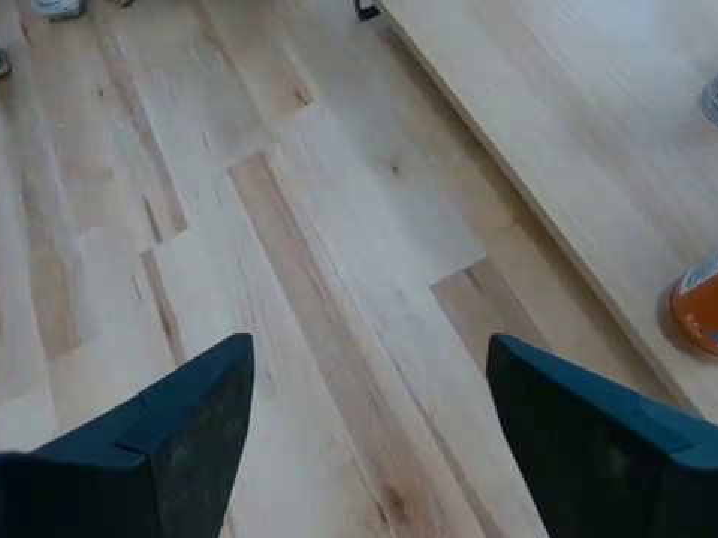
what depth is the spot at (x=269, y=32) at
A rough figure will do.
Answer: 420 mm
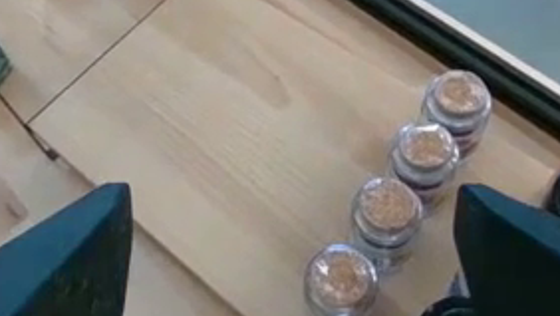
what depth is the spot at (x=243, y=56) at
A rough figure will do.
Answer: 487 mm
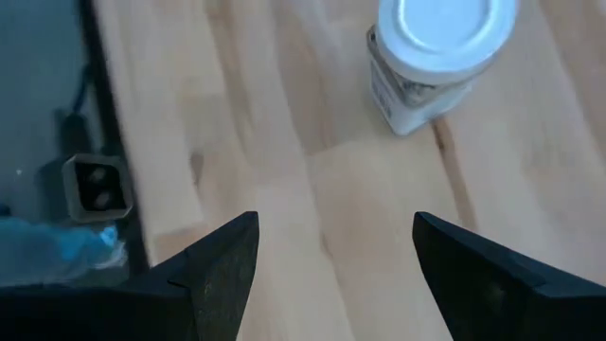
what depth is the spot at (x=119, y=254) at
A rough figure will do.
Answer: 241 mm
